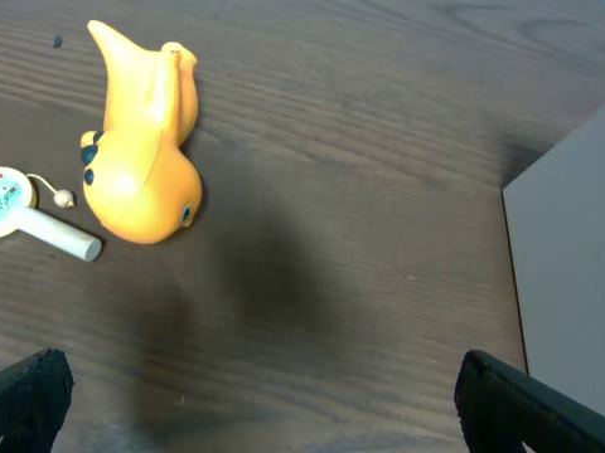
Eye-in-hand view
Camera's-eye view: which sideways move, right or left, would carry the gripper clear of the yellow duck toy?
Right.
Turning the camera which way, right or left, would fail to move the yellow duck toy toward the centre of the frame?
Right.
